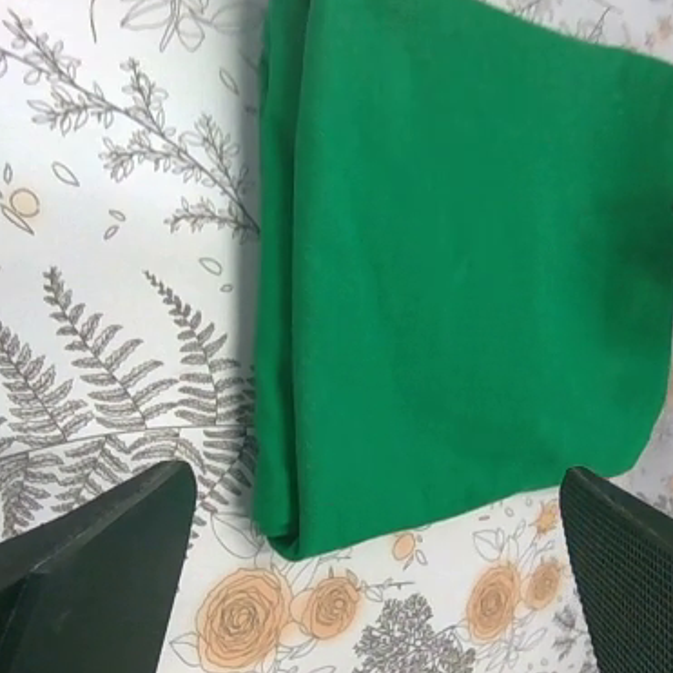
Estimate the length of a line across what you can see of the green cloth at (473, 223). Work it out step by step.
Real size ≈ 19.6 cm
Endpoints: (467, 511), (479, 5)
Apparent size = √((479 − 467)² + (511 − 5)²) = 506 px
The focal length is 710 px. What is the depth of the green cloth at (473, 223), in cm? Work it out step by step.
Depth = focal length × real size ÷ apparent size = 710 × 19.6 ÷ 506 = 27.5 cm
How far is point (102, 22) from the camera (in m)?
0.201
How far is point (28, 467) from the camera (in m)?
0.206
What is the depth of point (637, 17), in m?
0.366
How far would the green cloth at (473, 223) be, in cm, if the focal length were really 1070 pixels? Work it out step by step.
Depth = focal length × real size ÷ apparent size = 1070 × 19.6 ÷ 506 = 41.4 cm
